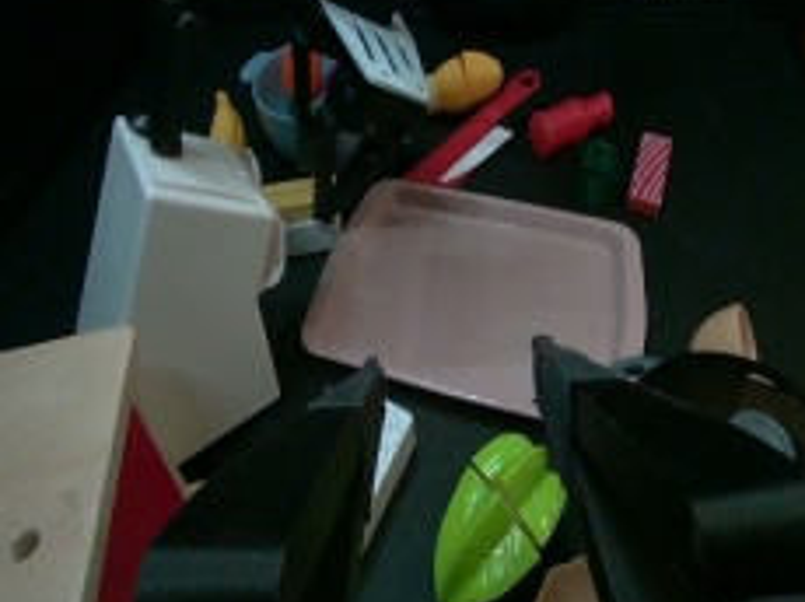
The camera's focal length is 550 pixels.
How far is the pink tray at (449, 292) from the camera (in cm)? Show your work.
Actual size ≈ 25.0 cm
Opposite edges: (329, 256), (641, 337)
Size in pixels = √((641 − 329)² + (337 − 256)²) = 322 px
Distance = focal length × actual size ÷ size in pixels = 550 × 25.0 ÷ 322 = 42.7 cm
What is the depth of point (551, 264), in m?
0.448
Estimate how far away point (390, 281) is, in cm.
44.4
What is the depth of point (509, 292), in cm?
43.3
